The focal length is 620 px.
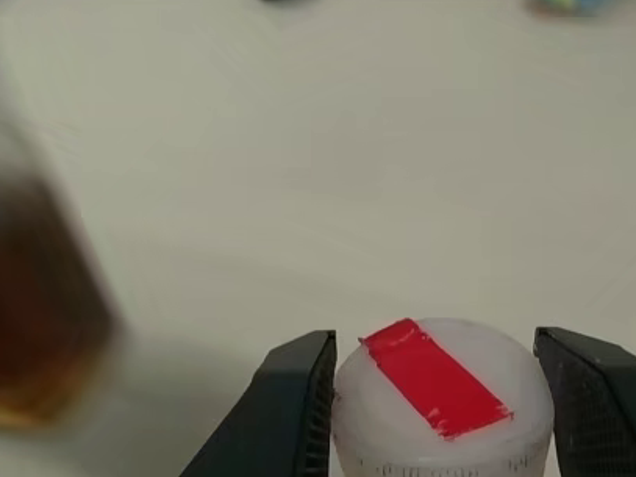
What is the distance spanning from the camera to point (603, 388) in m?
0.070

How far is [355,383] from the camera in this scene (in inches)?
3.60

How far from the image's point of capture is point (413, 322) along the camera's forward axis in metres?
0.101

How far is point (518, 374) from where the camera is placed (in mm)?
88

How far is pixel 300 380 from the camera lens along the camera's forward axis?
0.076m

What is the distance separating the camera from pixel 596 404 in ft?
0.236

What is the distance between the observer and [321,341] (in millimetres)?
88

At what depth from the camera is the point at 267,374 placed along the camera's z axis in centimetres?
7.9

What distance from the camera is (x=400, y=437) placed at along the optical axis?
0.266 feet

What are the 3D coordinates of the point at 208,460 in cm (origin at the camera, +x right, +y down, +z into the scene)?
(-1.2, 2.4, 6.5)

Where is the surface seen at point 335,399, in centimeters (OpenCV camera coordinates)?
(0.3, 2.4, 9.0)
